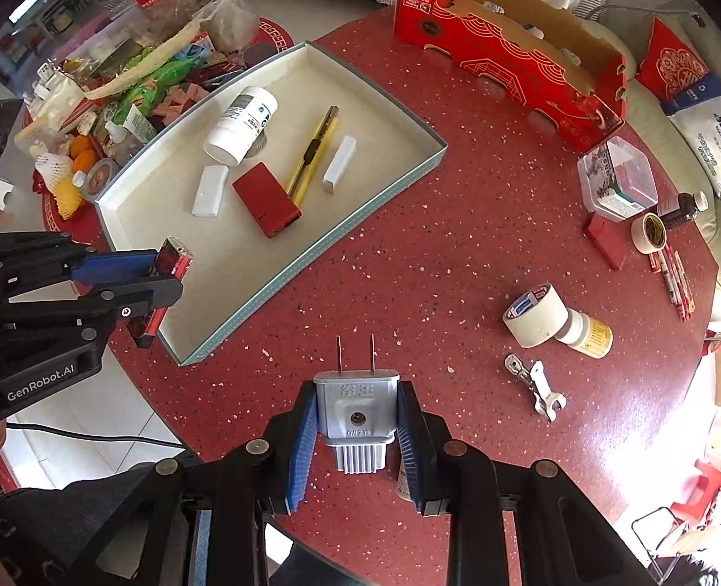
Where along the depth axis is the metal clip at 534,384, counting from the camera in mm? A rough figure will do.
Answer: 221
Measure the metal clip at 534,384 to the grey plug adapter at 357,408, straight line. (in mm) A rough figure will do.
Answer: 191
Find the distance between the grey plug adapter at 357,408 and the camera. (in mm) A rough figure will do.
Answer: 108
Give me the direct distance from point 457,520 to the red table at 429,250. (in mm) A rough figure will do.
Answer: 229
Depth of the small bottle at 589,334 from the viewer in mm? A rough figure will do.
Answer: 220
